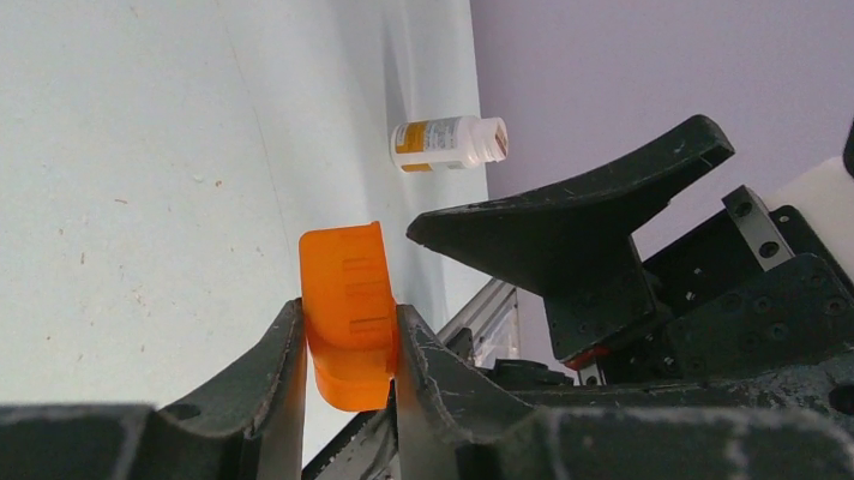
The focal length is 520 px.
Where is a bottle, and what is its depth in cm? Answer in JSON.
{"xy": [452, 142], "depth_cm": 47.9}
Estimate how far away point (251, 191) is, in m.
0.361
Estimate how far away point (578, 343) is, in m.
0.216
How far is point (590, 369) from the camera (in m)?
0.214
